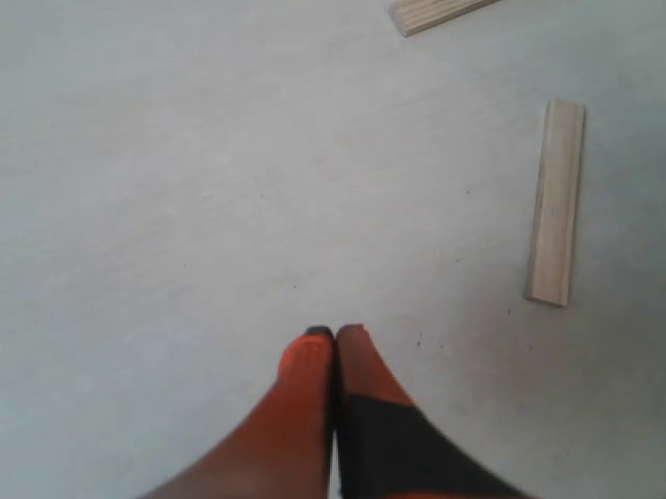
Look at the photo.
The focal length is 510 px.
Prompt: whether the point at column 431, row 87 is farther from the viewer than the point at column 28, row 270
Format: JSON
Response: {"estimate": true}

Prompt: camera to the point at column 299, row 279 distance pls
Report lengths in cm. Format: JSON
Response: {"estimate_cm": 22.5}

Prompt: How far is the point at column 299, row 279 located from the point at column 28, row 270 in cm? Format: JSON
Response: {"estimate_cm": 10.9}

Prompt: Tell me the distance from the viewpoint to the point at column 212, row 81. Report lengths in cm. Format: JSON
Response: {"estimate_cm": 24.6}

